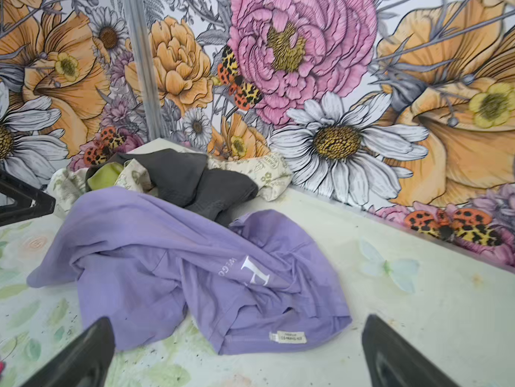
Considering only the image's vertical axis, the way the small sewn label at (x=283, y=337) lies from the dark grey garment at (x=205, y=190) is down.
On the horizontal axis of the image, the gripper is positioned relative to the dark grey garment at (x=205, y=190) on the right.
direction to move the plain lavender soft-fabric cloth at (x=153, y=261) to reach the small sewn label at (x=283, y=337), left or right: right
The way the plain lavender soft-fabric cloth at (x=153, y=261) must go, vertically in the frame, to land at the small sewn label at (x=283, y=337) is down.
the depth move for the plain lavender soft-fabric cloth at (x=153, y=261) to reach the dark grey garment at (x=205, y=190), relative to the camera, is farther
